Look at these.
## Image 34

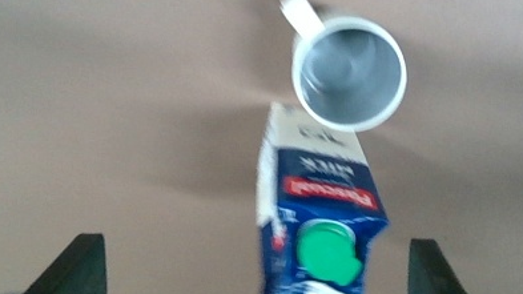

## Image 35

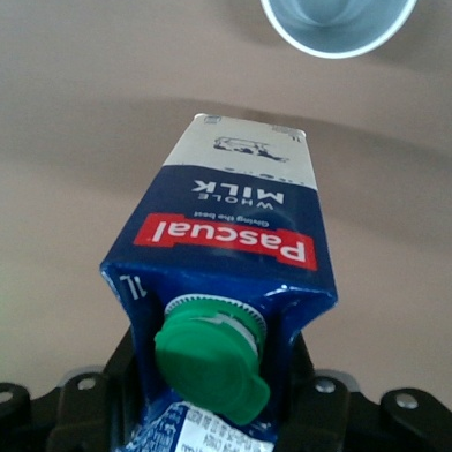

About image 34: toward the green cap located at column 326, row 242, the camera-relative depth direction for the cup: closer
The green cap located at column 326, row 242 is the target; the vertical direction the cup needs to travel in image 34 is down.
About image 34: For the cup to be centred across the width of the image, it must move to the left.
